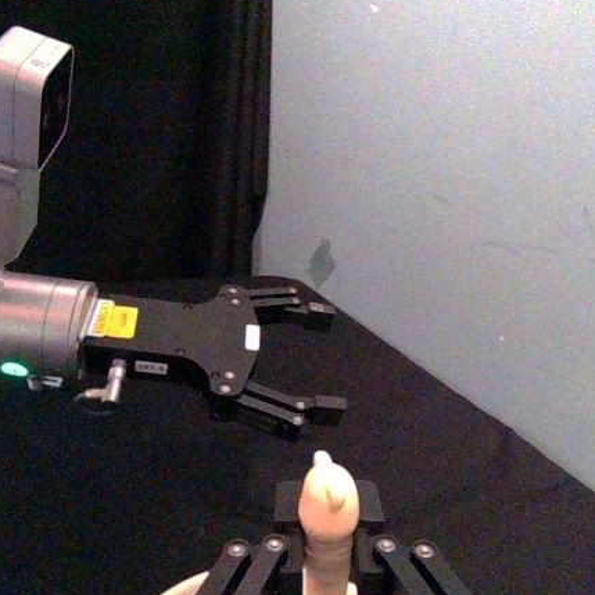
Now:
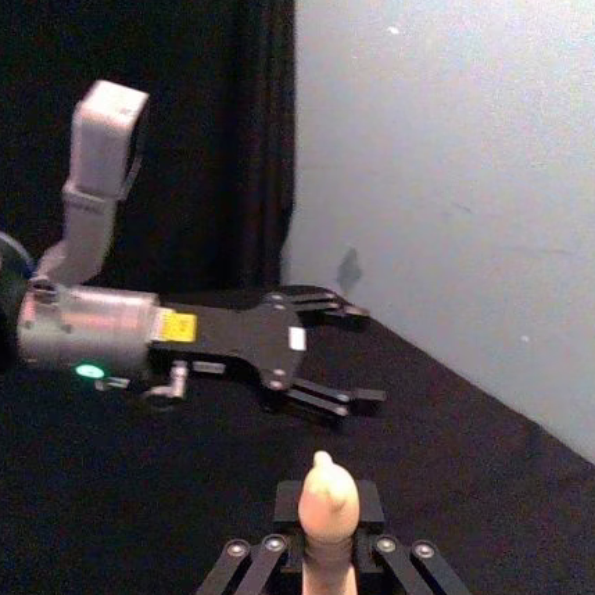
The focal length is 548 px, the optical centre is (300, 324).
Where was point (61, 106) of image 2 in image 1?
hidden
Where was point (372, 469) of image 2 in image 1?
hidden
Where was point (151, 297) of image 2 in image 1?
[88, 286]
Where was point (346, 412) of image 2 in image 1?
[302, 421]
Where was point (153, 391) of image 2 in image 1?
[86, 394]
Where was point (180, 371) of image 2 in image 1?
[118, 371]
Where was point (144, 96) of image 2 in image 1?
[68, 48]
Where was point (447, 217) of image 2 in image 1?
[423, 207]
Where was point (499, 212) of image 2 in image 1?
[478, 204]
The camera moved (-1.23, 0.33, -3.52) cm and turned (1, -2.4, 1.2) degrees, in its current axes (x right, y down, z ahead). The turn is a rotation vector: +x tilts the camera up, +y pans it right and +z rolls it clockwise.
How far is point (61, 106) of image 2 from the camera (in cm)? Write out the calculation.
In image 1: hidden, so can't triangulate
Depth ≈ 80.0 cm
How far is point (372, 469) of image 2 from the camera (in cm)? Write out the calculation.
In image 1: hidden, so can't triangulate
Depth ≈ 45.0 cm
